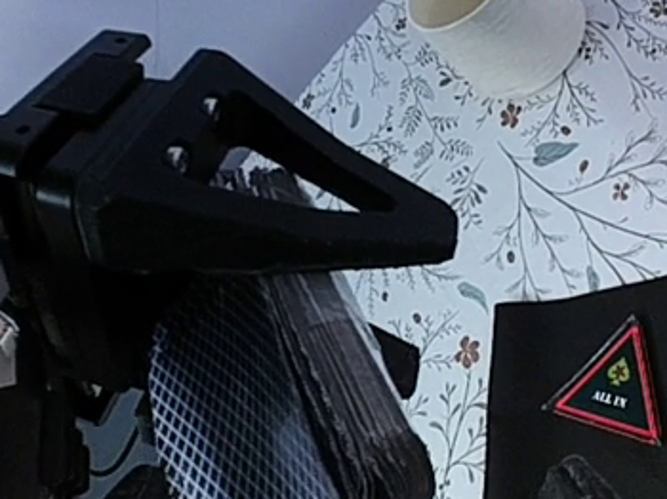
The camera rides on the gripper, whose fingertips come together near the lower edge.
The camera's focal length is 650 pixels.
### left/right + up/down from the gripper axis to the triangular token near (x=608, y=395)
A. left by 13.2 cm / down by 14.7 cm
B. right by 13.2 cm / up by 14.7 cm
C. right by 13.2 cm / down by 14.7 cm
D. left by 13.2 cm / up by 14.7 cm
C.

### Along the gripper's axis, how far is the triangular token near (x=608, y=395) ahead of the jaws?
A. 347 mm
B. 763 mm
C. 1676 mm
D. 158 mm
D.

